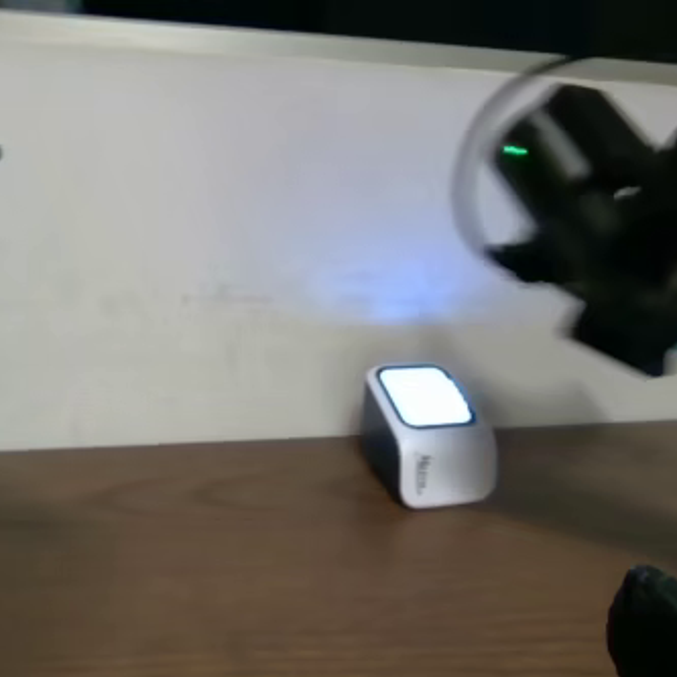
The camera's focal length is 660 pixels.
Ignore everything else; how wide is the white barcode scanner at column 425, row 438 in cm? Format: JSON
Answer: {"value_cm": 12.1}
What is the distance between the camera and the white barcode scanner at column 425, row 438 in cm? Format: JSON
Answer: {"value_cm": 53.5}
